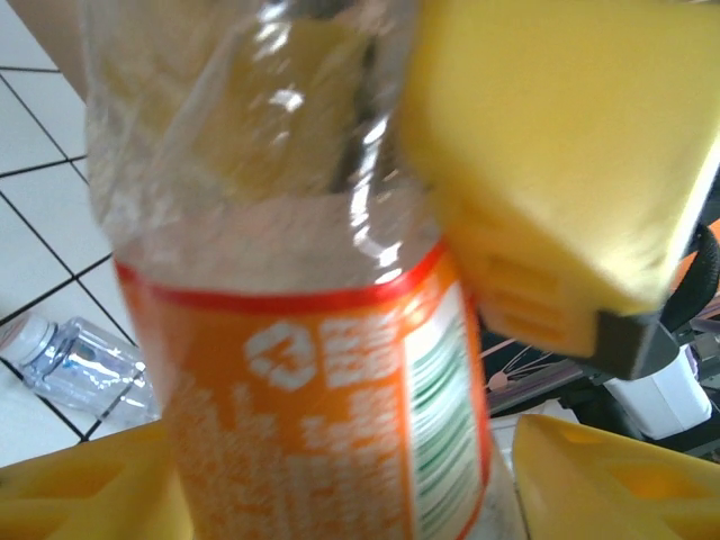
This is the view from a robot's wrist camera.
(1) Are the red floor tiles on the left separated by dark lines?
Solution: Yes, but the tiles are white.
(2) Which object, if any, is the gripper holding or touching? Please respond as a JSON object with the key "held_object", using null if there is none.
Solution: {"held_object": "clear plastic bottle with an orange label"}
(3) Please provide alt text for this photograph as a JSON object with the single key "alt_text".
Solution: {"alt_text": "Close view of a clear plastic bottle with an orange label between yellow gripper parts, with another clear bottle lying on a white tiled floor."}
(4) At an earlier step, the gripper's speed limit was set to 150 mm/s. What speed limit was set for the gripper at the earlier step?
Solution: 150 mm/s
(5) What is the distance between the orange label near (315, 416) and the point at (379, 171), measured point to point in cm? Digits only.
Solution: 2.5
